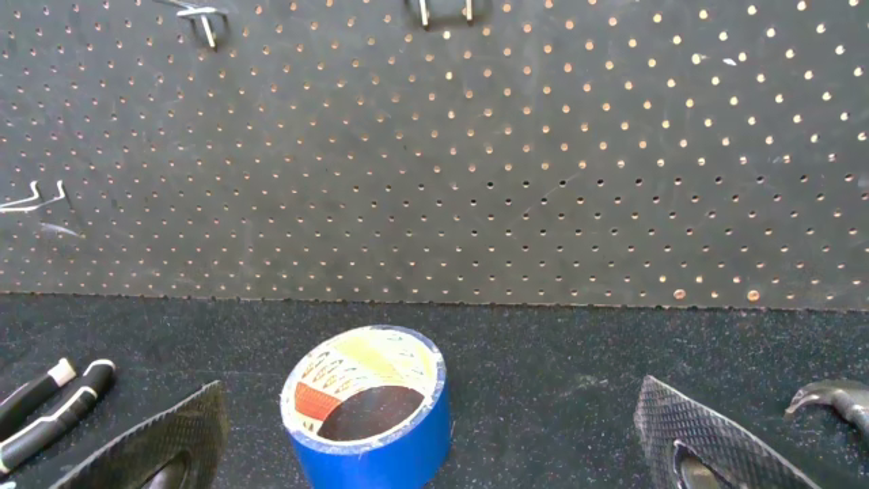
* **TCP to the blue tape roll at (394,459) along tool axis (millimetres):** 67
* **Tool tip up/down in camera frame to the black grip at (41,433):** down
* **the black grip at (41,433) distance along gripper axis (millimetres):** 120
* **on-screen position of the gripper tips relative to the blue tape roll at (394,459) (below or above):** above
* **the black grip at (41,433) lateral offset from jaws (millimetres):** left by 259
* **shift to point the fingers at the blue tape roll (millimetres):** left by 20, down by 117
